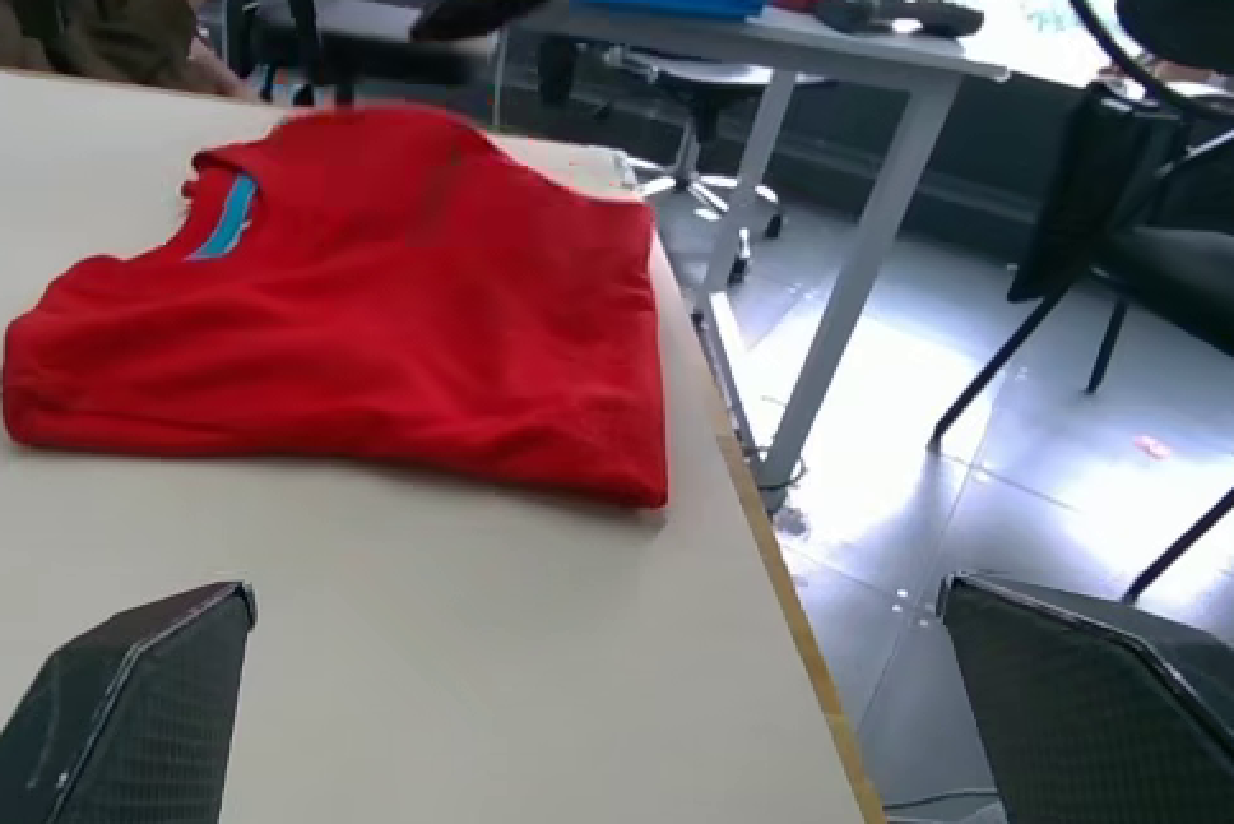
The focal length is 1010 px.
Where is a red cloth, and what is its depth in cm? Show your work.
Pixel: (411, 302)
Edge pixels: (82, 262), (656, 320)
Size in the image = √((656 - 82)² + (320 - 262)²) = 577 px
True size ≈ 21.7 cm
Depth = focal length · true size / size in the image = 1010 · 21.7 / 577 = 38.0 cm
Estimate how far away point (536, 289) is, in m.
0.41
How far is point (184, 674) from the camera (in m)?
0.08
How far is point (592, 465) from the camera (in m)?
0.32
